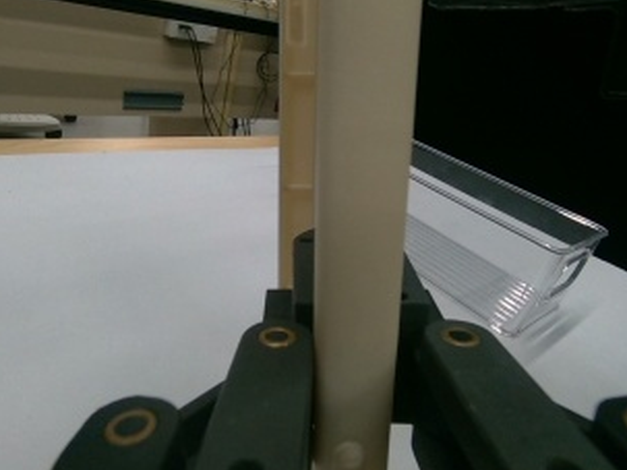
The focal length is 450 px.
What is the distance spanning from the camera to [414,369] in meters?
0.079

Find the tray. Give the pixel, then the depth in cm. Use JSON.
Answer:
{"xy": [497, 249], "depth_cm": 35.1}

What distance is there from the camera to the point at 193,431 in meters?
0.066

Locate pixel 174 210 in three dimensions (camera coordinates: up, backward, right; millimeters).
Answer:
(21, -368, -115)

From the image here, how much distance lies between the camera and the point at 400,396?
8.0cm

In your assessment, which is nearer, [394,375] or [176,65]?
[394,375]

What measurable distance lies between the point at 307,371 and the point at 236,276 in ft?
0.803

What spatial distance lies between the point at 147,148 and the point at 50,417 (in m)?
0.360

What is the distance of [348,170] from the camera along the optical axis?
2.48 inches

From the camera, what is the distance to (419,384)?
0.254 ft

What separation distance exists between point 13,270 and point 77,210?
0.085 meters

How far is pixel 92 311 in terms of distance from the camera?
24.2cm

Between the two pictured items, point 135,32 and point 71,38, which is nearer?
point 71,38

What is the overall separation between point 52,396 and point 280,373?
173 millimetres

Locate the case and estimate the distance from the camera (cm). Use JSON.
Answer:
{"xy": [359, 199], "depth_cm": 6.4}

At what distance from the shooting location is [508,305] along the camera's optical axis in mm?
340

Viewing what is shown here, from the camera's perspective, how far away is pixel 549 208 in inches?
14.63

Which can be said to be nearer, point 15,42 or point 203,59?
point 15,42

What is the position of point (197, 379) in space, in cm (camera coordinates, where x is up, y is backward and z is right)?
(-7.2, -21.8, -5.7)
